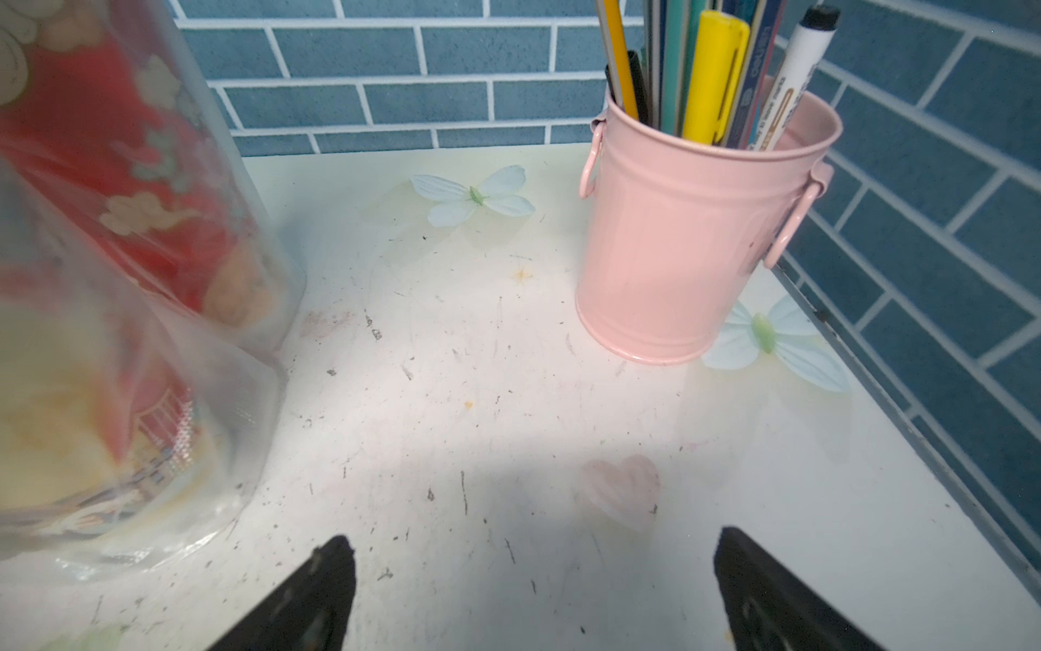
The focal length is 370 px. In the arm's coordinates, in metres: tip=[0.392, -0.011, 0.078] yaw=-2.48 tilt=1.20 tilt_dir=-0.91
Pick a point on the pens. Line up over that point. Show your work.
Pens: at (715, 73)
Spot straight below the gripper: (524, 597)
Offset right in the picture ≈ 0.062 m
Offset up in the picture ≈ 0.120 m
Picture right, in the arm's axes = (cos(yaw), sin(yaw)) = (cos(-2.48), sin(-2.48)) = (-0.789, -0.614)
Picture up, in the arm's axes = (-sin(yaw), cos(yaw)) = (0.614, -0.789)
Move = offset right × picture right + offset up × picture up = 0.062 × (-0.789, -0.614) + 0.120 × (0.614, -0.789) = (0.025, -0.133) m
Goal = tip + move = (0.392, -0.011) + (0.025, -0.133) = (0.417, -0.144) m
Distance to move = √(0.025² + (-0.133)²) = 0.135 m
Lined up before the move (within 0.02 m)? 0.135 ≥ 0.02, so no
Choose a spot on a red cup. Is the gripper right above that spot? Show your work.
Red cup: at (113, 168)
Spot straight below the gripper: (524, 597)
Offset right in the picture ≈ -0.156 m
Offset up in the picture ≈ 0.107 m
Picture right, in the arm's axes = (cos(yaw), sin(yaw)) = (cos(-2.48), sin(-2.48)) = (-0.789, -0.614)
Picture up, in the arm's axes = (-sin(yaw), cos(yaw)) = (0.614, -0.789)
Move = offset right × picture right + offset up × picture up = -0.156 × (-0.789, -0.614) + 0.107 × (0.614, -0.789) = (0.189, 0.011) m
Goal = tip + move = (0.392, -0.011) + (0.189, 0.011) = (0.581, 0.000) m
Distance to move = √(0.189² + 0.011²) = 0.189 m
Lined up (within 0.02 m)? 0.189 ≥ 0.02, so no
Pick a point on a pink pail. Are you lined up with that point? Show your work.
Pink pail: at (693, 243)
Spot straight below the gripper: (524, 597)
Offset right in the picture ≈ 0.071 m
Offset up in the picture ≈ 0.111 m
Picture right, in the arm's axes = (cos(yaw), sin(yaw)) = (cos(-2.48), sin(-2.48)) = (-0.789, -0.614)
Picture up, in the arm's axes = (-sin(yaw), cos(yaw)) = (0.614, -0.789)
Move = offset right × picture right + offset up × picture up = 0.071 × (-0.789, -0.614) + 0.111 × (0.614, -0.789) = (0.012, -0.131) m
Goal = tip + move = (0.392, -0.011) + (0.012, -0.131) = (0.404, -0.142) m
Distance to move = √(0.012² + (-0.131)²) = 0.132 m
Lined up (within 0.02 m)? 0.132 ≥ 0.02, so no
